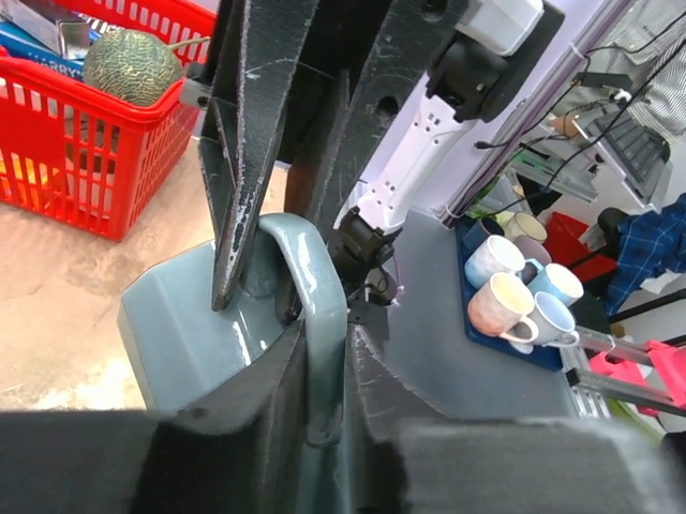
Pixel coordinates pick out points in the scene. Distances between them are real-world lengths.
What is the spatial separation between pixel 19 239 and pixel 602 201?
7.878 feet

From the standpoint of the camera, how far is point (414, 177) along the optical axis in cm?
54.5

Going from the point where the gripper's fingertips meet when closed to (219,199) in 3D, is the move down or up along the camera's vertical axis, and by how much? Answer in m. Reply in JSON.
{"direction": "up", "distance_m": 0.048}

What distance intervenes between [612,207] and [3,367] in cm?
243.2

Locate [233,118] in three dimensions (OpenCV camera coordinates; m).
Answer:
(-0.044, -0.054, 0.158)

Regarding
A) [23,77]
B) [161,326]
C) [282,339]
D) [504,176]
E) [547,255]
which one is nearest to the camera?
[282,339]

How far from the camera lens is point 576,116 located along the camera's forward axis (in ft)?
2.119

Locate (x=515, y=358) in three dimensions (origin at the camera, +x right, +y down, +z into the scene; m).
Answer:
(0.307, 0.182, 0.774)

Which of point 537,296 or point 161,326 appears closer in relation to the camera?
point 161,326

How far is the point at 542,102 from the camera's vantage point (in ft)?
2.494

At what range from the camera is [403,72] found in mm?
135

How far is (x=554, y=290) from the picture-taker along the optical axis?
2.547ft

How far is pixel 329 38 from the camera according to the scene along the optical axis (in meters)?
0.144

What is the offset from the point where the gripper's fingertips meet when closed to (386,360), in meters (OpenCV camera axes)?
(0.064, 0.128, 0.491)

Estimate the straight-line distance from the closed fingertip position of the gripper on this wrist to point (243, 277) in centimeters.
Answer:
3.6

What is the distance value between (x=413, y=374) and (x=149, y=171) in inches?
18.72

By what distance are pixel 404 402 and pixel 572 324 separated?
2.523 feet

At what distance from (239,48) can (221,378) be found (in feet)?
0.371

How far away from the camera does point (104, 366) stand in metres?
0.470

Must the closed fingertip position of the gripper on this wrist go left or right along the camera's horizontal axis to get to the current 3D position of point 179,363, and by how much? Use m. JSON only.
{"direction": "left", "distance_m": 0.052}

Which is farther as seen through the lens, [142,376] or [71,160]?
[71,160]

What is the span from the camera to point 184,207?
67.7 centimetres

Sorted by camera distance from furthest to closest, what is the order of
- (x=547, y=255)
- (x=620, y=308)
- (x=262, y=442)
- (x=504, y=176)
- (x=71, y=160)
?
(x=620, y=308) → (x=504, y=176) → (x=547, y=255) → (x=71, y=160) → (x=262, y=442)

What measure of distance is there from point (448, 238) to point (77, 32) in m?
0.746

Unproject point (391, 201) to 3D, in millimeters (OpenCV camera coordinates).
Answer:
(57, -80, 573)

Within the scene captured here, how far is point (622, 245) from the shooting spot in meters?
1.923

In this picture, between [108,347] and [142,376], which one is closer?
[142,376]
